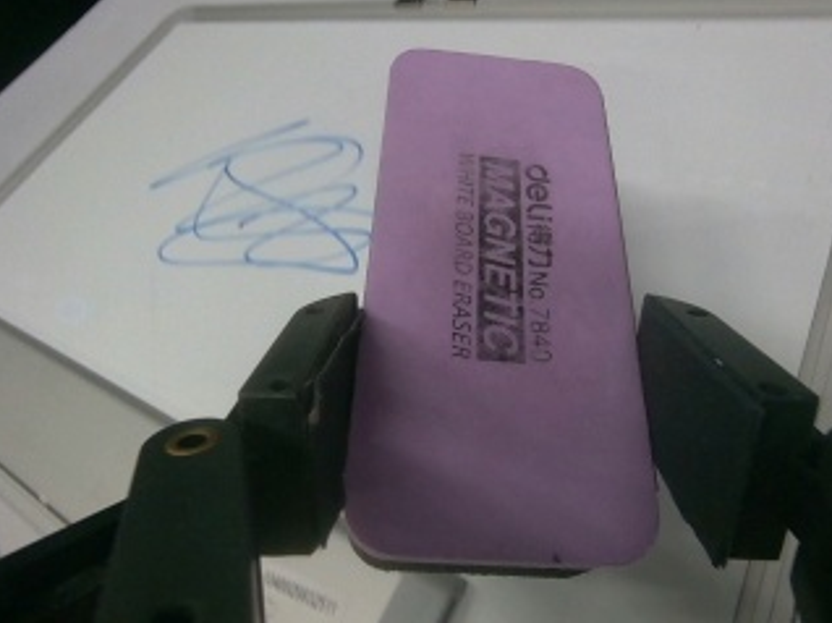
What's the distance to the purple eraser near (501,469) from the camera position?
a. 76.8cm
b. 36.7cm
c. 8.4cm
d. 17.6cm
c
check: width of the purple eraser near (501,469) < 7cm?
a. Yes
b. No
a
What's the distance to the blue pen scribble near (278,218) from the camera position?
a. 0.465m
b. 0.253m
b
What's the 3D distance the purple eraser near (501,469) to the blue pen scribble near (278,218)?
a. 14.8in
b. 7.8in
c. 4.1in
b
